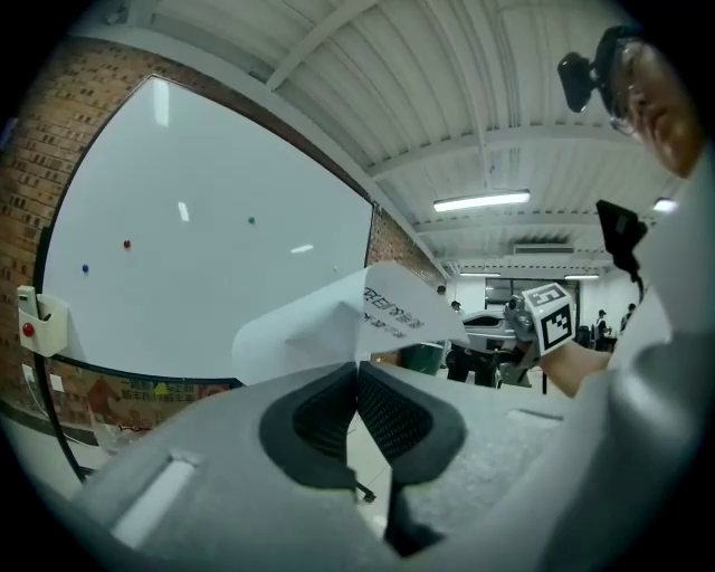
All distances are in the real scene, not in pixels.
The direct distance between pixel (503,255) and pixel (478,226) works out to 1.44 metres.
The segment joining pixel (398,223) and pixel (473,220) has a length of 1.48 metres.
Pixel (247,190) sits 0.44 metres from the camera.
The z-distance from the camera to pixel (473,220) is 2.63 metres.
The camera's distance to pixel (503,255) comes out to 3.22 metres.
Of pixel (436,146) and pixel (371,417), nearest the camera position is pixel (371,417).
